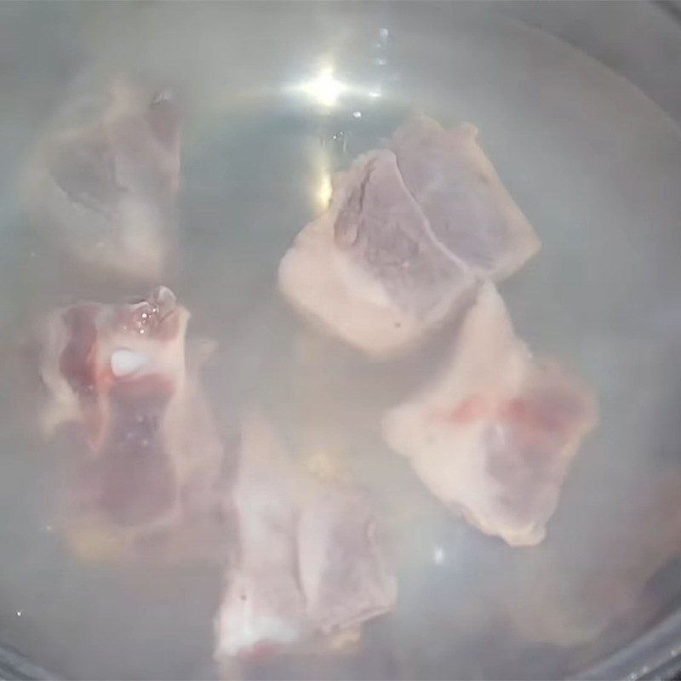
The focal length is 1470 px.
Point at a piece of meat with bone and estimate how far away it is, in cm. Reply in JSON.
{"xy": [495, 428], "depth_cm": 36.8}
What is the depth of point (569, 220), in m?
0.404
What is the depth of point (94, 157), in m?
0.407
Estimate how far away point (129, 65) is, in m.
0.421
